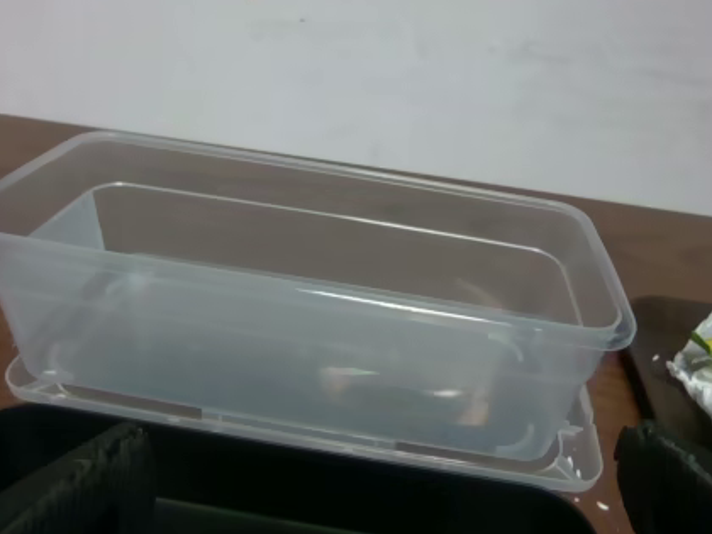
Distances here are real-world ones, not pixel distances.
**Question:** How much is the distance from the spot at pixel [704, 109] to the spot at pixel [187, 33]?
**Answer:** Roughly 21.3 in.

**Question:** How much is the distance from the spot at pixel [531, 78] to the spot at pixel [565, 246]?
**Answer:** Roughly 11.5 in.

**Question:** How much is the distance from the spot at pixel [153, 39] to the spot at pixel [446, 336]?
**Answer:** Roughly 20.0 in.

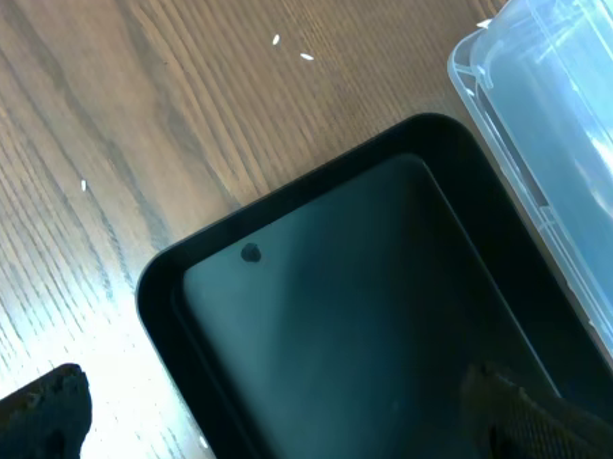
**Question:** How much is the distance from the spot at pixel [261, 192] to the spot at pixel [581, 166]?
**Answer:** Roughly 7.7 in.

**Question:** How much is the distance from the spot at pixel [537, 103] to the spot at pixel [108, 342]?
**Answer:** Roughly 11.5 in.

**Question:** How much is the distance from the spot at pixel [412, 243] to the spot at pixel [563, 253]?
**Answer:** Roughly 3.7 in.

